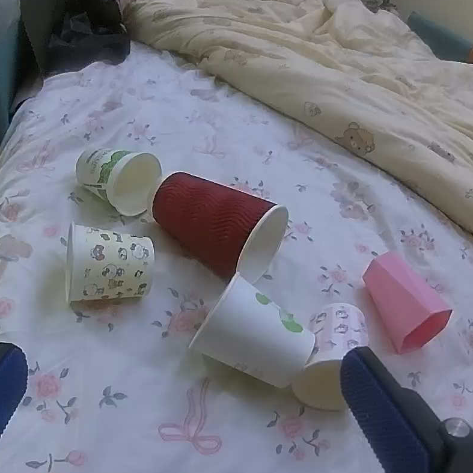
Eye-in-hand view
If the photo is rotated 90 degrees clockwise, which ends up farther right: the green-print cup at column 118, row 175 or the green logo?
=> the green-print cup
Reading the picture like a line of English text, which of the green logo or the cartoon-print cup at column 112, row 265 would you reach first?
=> the cartoon-print cup
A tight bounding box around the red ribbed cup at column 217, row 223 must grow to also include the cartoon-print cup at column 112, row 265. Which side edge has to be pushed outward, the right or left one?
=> left
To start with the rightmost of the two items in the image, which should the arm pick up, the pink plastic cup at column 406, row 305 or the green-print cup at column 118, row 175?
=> the pink plastic cup
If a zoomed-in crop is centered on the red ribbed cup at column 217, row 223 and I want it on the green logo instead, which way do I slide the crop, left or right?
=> right
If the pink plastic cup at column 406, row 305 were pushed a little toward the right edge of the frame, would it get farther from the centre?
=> yes
